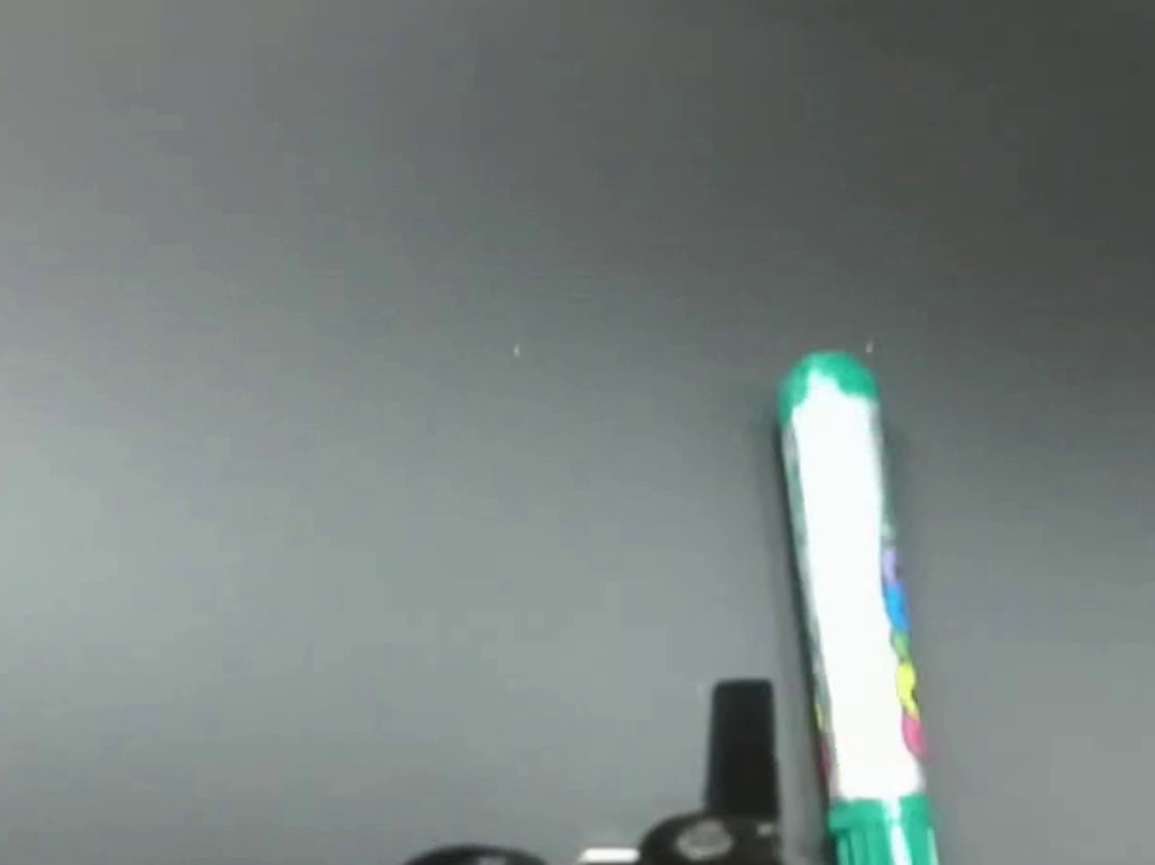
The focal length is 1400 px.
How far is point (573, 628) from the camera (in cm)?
25.8
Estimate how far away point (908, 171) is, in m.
0.300
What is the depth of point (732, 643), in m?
0.259
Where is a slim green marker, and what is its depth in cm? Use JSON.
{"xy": [866, 709], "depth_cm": 24.3}
